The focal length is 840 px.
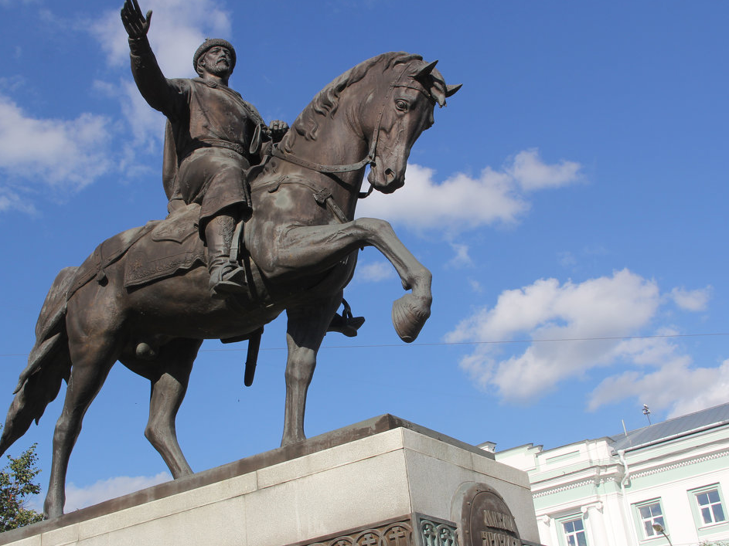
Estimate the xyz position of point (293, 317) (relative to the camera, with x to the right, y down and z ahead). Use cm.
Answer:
(-54, 34, 641)

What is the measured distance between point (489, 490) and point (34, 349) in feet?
14.3

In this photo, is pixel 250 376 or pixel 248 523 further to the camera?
pixel 250 376

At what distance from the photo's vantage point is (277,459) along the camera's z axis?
541 centimetres

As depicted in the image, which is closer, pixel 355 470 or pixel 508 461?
pixel 355 470

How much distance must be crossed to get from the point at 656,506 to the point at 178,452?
30138 millimetres

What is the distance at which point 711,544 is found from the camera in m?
30.3

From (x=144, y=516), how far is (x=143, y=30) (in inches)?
144

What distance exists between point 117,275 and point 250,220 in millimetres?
1443

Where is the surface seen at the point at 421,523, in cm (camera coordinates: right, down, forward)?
(31, 137, 459)

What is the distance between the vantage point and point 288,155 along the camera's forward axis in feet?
21.5

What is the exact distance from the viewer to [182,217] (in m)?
6.77

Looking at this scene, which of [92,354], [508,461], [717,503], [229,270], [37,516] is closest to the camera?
[229,270]

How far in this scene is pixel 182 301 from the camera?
6503mm

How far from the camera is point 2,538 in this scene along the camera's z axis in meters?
6.63

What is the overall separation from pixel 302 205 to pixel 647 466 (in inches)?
1216

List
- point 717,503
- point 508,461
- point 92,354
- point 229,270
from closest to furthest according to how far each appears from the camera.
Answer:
point 229,270, point 92,354, point 717,503, point 508,461

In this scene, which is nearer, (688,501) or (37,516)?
(37,516)

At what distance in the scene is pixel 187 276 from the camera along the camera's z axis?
21.1 ft

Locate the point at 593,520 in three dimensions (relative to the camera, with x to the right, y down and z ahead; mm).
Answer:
(9146, 9888, 33548)

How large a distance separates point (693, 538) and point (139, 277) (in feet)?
99.5

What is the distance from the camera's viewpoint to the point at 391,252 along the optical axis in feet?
17.8

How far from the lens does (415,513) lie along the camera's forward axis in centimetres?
460
